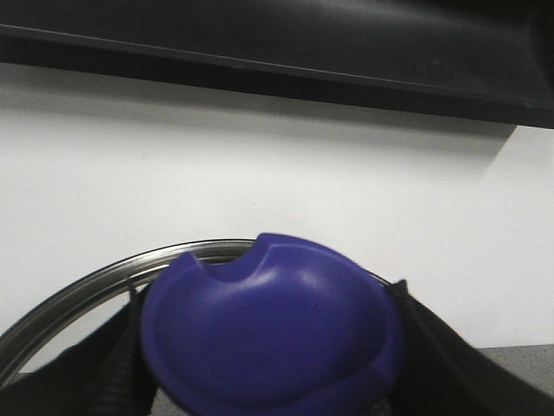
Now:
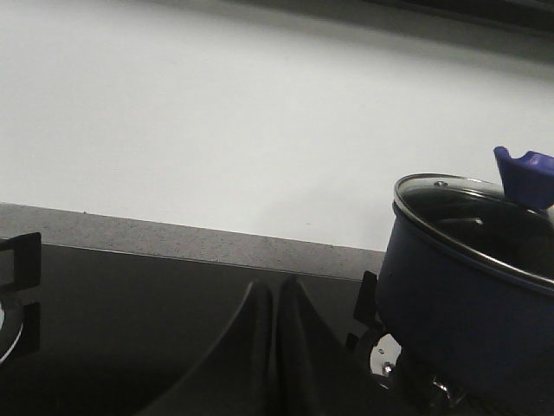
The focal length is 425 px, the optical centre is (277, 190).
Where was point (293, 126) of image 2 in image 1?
[170, 237]
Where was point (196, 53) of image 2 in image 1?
[12, 162]
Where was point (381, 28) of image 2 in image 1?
[272, 112]
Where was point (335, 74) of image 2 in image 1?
[218, 172]
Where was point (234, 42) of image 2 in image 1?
[68, 143]
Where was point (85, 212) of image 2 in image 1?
out of view
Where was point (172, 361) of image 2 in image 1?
out of view
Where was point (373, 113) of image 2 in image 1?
[272, 213]
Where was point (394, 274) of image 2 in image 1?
out of view
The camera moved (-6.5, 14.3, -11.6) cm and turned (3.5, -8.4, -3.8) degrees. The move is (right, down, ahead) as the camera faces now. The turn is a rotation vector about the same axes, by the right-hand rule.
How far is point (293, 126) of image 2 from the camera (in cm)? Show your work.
Same point in image 1: (170, 237)
Lens distortion: small
Corrected for the turn = (170, 237) rotated by (-3.5, 8.4, 3.8) degrees = (230, 257)
Shift in y = 257 - 126 = 131 px
Pixels from centre = 257 - 190 = 67 px
Depth = (focal length * move down - pixels from centre * move ahead) / shift = (425 * 14.3 - 67 * (-11.6)) / 131 = (6077.5 - (-777.2)) / 131 = 6854.7 / 131 = 52.3 cm
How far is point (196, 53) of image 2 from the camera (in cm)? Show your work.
Same point in image 1: (12, 162)
Lens distortion: small
Corrected for the turn = (12, 162) rotated by (-3.5, 8.4, 3.8) degrees = (94, 175)
Shift in y = 175 - 53 = 122 px
Pixels from centre = 175 - 190 = -15 px
Depth = (focal length * move down - pixels from centre * move ahead) / shift = (425 * 14.3 - (-15) * (-11.6)) / 122 = (6077.5 - 174) / 122 = 5903.5 / 122 = 48.4 cm
